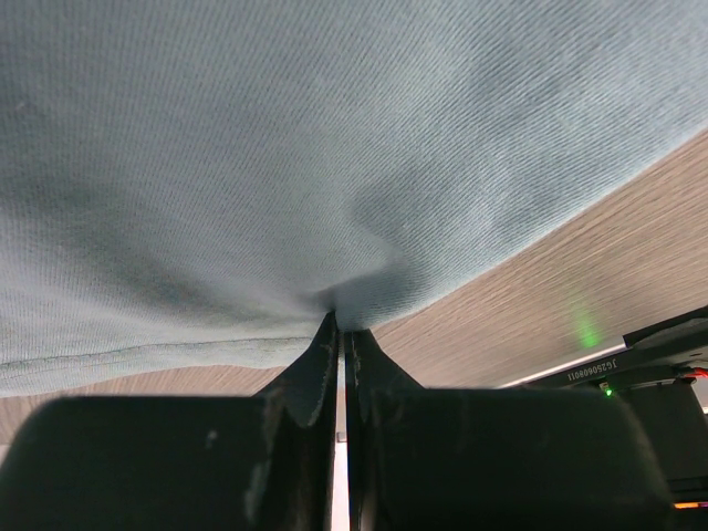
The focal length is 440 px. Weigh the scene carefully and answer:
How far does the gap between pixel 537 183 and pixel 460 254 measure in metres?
0.026

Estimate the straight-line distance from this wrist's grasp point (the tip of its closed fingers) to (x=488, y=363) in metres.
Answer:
0.119

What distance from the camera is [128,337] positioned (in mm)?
135

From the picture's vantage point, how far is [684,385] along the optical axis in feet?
0.836

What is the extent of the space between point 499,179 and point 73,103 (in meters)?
0.078

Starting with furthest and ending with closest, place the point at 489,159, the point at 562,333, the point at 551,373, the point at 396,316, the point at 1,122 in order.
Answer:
the point at 551,373, the point at 562,333, the point at 396,316, the point at 489,159, the point at 1,122

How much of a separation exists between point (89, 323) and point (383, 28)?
108 millimetres

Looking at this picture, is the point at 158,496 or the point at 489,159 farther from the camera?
the point at 489,159

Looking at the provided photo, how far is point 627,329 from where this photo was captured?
21.2 centimetres

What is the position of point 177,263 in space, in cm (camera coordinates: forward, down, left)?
(10.5, -0.1, 4.3)

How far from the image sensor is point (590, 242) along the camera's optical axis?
12.6cm

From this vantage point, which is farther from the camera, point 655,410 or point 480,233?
point 655,410

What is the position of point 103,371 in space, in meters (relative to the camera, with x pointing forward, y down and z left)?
(0.150, 0.036, 0.088)

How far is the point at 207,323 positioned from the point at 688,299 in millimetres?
192

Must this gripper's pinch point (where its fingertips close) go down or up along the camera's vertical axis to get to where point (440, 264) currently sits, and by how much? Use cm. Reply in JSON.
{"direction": "up", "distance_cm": 1.9}

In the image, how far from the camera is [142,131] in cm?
7.1

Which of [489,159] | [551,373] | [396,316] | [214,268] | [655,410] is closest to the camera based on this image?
[489,159]

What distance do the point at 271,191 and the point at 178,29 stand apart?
0.036 metres

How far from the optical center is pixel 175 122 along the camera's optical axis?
71mm

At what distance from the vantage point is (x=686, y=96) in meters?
0.076

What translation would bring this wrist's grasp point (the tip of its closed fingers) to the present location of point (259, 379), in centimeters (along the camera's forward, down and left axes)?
(5.9, 3.6, 4.3)

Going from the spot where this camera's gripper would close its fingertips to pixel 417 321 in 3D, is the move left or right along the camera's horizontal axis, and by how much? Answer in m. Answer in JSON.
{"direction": "right", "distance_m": 0.027}

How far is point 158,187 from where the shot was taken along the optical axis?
0.083 m

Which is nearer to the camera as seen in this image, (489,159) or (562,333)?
(489,159)

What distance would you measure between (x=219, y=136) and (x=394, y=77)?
31 mm

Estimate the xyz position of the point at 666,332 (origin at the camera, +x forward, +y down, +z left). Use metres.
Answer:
(0.226, 0.034, -0.164)

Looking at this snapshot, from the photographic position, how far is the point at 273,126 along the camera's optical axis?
7.5 cm
